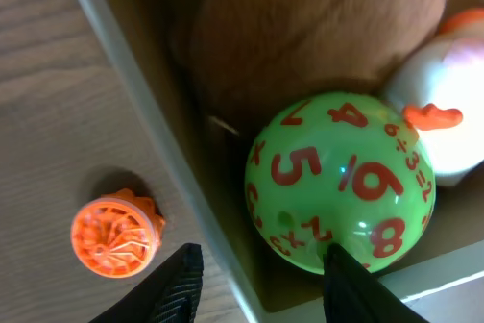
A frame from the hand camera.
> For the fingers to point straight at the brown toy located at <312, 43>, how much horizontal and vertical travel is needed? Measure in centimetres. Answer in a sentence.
I'd say 2.1cm right and 5.7cm up.
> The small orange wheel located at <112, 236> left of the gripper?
Yep.
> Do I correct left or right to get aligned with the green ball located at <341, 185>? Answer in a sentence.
It's right for the green ball located at <341, 185>.
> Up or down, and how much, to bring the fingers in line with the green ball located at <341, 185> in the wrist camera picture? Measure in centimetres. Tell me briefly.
2.1cm up in the wrist view.
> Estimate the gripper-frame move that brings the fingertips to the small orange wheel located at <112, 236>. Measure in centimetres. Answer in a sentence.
Shift 8.4cm left, 5.4cm down and 7.1cm forward.
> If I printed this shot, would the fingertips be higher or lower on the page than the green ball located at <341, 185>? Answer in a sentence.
In the shot, the fingertips appear lower than the green ball located at <341, 185>.
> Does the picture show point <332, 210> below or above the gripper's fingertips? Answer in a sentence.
In the picture, point <332, 210> is above the gripper's fingertips.
